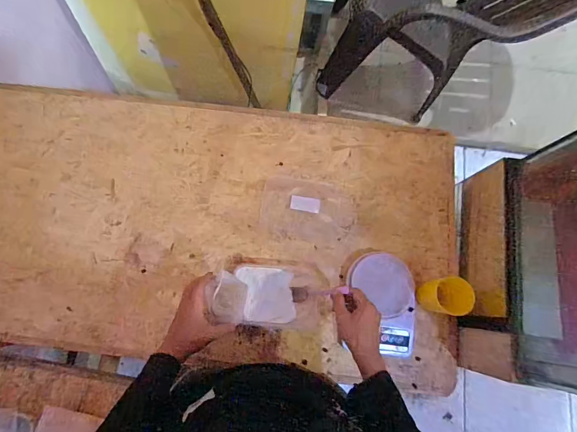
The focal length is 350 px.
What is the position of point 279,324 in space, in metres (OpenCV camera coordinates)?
(-0.022, 0.222, 0.728)

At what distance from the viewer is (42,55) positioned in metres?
0.902

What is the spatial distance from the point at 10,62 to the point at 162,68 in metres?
0.565

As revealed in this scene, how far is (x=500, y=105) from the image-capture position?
173.9cm

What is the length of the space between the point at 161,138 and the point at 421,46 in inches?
44.74

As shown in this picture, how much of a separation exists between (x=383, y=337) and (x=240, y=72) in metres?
0.995

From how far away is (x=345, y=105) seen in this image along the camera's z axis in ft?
5.865

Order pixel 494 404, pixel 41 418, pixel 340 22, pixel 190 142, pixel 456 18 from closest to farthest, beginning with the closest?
pixel 41 418
pixel 190 142
pixel 456 18
pixel 494 404
pixel 340 22

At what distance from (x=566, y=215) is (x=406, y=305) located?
0.305 m

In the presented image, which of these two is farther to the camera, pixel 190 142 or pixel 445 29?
pixel 445 29

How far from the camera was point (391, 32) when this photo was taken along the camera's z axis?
4.285ft

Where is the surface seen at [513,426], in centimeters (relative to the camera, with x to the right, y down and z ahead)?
(86.2, 82.0, 147.9)

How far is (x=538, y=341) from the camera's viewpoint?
27.17 inches

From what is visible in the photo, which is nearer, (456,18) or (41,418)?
(41,418)

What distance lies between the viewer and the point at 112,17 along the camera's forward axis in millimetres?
1084

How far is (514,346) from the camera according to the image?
0.638 meters

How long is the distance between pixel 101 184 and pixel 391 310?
0.677 m

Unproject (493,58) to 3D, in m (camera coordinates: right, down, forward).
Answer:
(0.909, -0.708, 1.699)

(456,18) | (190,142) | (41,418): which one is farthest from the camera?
(456,18)

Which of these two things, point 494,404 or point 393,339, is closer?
point 393,339

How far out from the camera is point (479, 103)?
1.754m

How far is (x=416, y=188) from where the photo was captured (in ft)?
2.733

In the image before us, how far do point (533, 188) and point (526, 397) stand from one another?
3.986 ft
